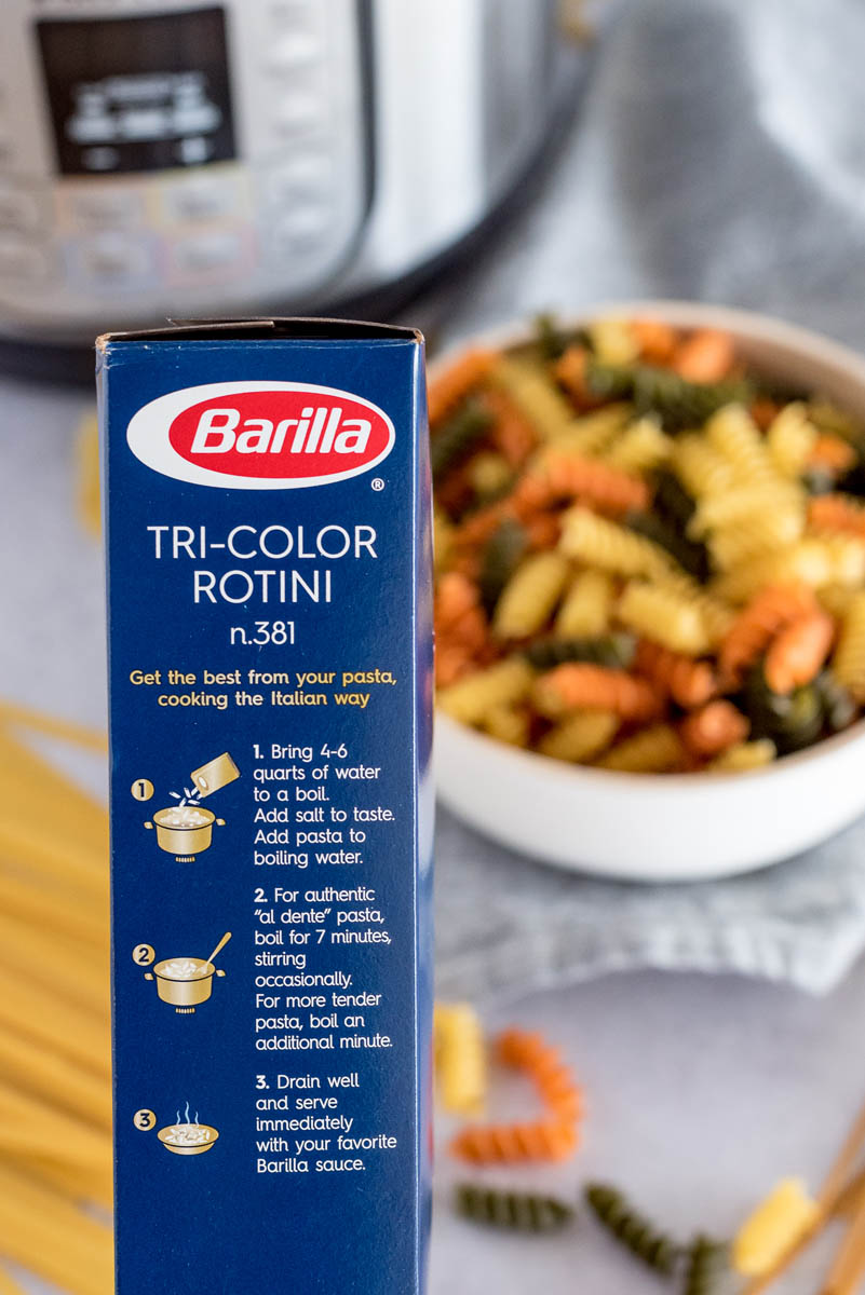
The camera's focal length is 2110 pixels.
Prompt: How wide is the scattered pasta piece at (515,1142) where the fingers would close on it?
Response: Around 0.9 cm across.

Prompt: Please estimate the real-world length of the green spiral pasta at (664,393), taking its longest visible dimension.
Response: 4.6 cm or so.

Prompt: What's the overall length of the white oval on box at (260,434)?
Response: Roughly 4.4 cm at its longest.

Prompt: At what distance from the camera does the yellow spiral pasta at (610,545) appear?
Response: The camera is 55.4 cm from the yellow spiral pasta at (610,545).

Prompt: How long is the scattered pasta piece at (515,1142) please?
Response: around 3.0 cm

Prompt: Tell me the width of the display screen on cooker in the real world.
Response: 5.2 cm

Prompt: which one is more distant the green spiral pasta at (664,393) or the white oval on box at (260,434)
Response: That's the green spiral pasta.

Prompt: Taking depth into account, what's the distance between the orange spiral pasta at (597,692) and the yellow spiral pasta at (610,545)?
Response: It comes to 5.1 cm.

